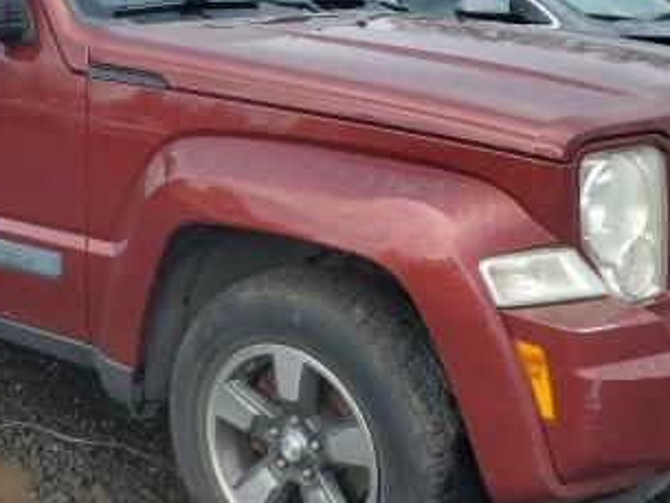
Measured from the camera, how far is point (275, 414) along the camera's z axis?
9.16 feet

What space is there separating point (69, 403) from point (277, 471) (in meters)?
1.46

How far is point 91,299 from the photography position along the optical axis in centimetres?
308

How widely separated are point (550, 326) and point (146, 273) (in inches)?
42.5

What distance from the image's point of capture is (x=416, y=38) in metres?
3.11

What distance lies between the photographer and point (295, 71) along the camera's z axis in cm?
265

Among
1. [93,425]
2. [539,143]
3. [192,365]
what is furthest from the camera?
[93,425]

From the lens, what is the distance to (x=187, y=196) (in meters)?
2.73

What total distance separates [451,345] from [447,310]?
0.08 m

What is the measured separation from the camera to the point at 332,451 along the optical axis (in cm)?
269

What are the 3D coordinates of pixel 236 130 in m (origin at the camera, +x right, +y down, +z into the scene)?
(-0.24, -0.29, 2.71)

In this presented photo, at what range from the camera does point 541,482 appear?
2405 millimetres

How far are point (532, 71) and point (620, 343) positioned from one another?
705 mm

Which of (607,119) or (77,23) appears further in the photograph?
(77,23)

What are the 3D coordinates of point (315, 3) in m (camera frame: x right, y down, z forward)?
(-0.06, -0.81, 3.68)

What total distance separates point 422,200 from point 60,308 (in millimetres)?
1255

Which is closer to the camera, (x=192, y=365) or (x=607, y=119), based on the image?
(x=607, y=119)

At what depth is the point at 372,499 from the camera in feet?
8.66

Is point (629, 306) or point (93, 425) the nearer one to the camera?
point (629, 306)

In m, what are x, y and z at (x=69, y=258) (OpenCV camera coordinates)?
(-0.74, 0.02, 3.09)

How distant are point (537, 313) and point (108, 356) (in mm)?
1264

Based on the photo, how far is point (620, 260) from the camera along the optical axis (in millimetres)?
2483

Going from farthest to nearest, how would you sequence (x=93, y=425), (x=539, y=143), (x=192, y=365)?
(x=93, y=425), (x=192, y=365), (x=539, y=143)
